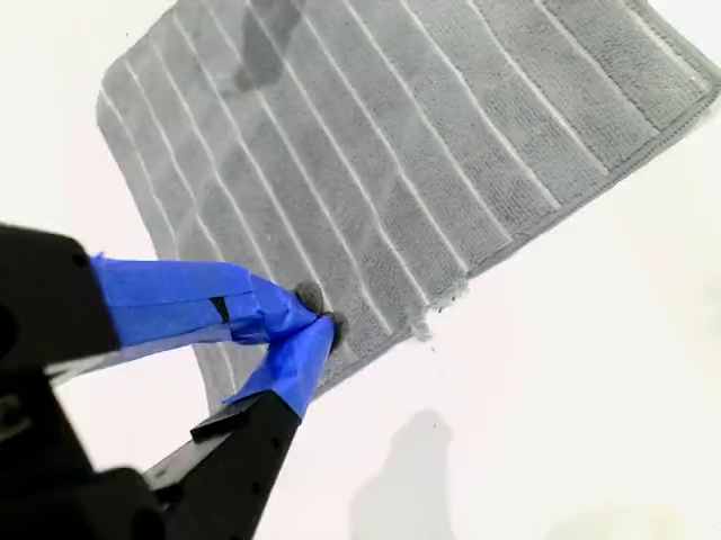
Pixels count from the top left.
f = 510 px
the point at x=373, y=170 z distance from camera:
26.6 cm
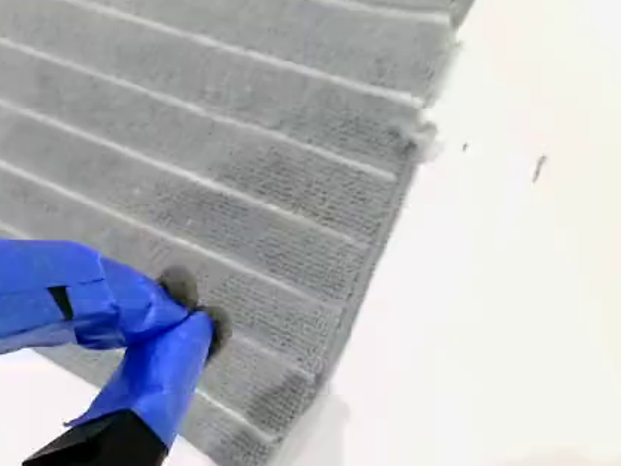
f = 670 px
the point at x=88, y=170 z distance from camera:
25.4 cm
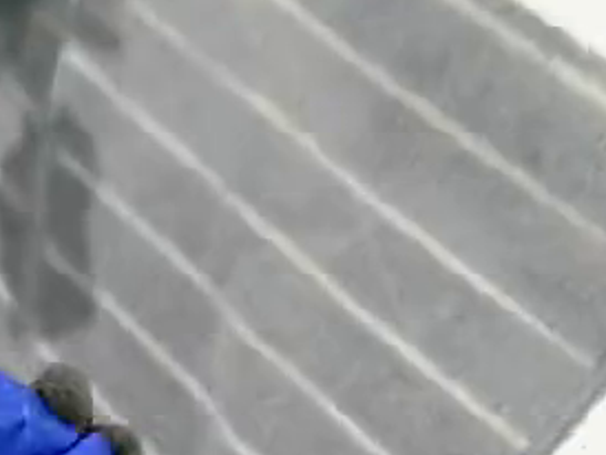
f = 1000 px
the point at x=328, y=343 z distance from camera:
25.9 cm
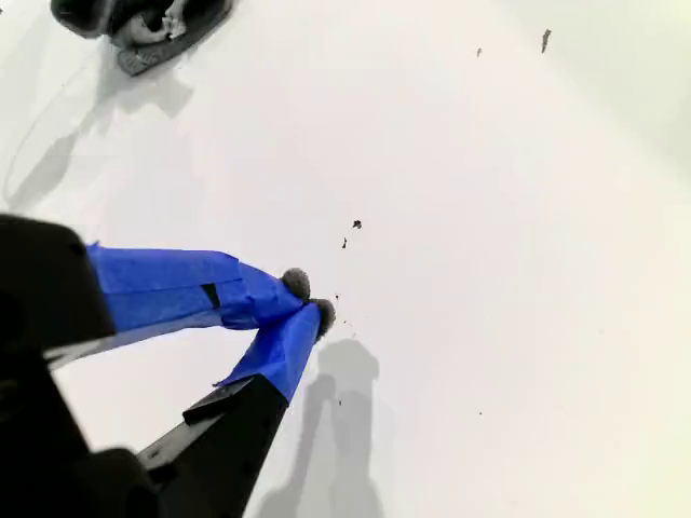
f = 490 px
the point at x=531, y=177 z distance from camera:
13.9 cm
